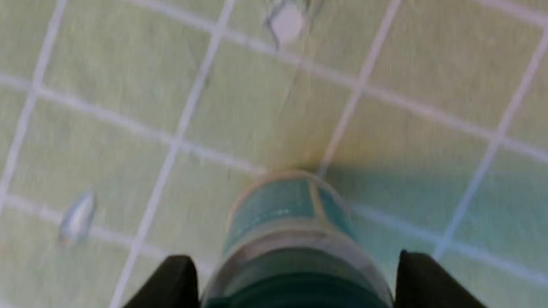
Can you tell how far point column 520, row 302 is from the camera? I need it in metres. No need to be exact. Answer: 0.21 metres
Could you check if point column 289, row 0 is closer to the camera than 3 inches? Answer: No
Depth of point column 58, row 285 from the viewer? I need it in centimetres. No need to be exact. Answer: 21 centimetres
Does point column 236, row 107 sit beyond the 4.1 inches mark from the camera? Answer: Yes
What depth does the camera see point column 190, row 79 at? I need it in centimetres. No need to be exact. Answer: 19 centimetres
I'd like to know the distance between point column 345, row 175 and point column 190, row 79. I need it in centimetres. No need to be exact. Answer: 6 centimetres
